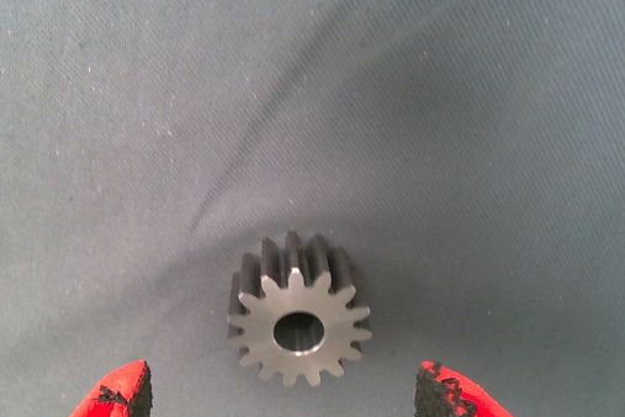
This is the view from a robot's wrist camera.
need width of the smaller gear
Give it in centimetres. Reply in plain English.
About 4.0 cm, judging by the image.
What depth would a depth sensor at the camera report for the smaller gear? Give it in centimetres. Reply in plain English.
About 14.7 cm.
